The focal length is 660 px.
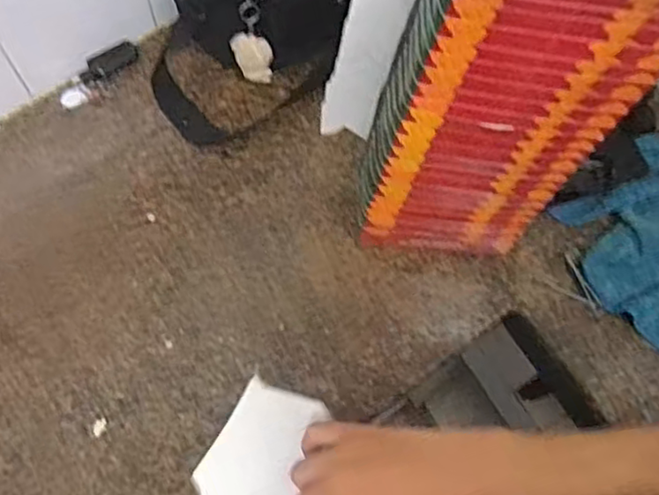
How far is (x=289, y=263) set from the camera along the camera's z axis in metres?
0.80

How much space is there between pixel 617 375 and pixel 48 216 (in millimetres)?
700

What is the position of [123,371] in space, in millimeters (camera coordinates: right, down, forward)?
(-237, 142, 741)

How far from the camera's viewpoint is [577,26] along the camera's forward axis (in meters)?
0.48

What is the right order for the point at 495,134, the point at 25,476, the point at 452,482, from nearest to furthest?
the point at 452,482 → the point at 495,134 → the point at 25,476

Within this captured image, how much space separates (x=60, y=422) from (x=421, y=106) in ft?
1.68

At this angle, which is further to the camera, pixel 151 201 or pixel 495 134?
pixel 151 201

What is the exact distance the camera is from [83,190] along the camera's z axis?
835mm

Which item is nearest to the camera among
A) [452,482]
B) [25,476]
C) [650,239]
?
[452,482]

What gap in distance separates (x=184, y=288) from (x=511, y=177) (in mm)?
392

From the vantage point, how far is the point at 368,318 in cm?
77.2

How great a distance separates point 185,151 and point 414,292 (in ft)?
1.15

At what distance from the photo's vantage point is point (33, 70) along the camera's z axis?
85.8 cm

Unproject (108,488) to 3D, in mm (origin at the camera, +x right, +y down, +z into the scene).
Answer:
(-239, 259, 689)

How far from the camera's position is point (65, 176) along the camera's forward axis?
84.4 cm

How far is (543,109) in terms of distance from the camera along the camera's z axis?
1.853 feet

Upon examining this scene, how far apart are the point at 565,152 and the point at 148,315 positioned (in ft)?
1.59

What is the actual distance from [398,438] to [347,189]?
1.545 ft

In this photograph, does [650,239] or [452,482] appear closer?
[452,482]

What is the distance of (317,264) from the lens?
801mm

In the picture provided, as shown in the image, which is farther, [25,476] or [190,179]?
[190,179]

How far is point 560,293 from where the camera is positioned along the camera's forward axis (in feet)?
2.58

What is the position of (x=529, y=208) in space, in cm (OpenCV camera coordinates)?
(21.0, -4.0, 71.3)
